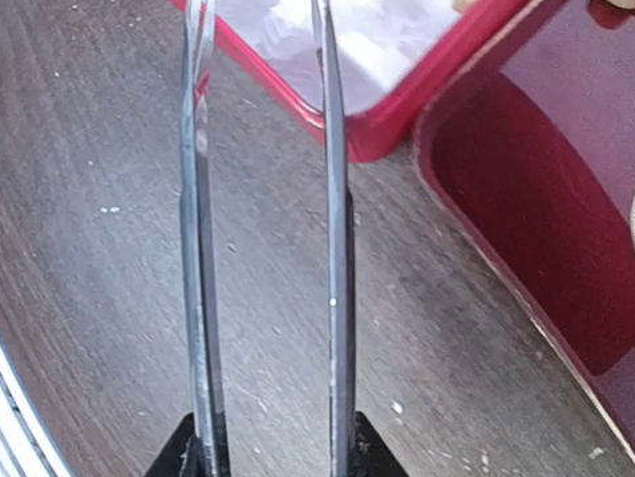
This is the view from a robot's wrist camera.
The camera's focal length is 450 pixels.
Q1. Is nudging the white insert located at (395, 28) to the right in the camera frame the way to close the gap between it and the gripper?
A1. no

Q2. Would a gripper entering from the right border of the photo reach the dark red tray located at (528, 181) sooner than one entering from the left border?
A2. yes

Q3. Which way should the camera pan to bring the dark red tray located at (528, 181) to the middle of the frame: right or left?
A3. right

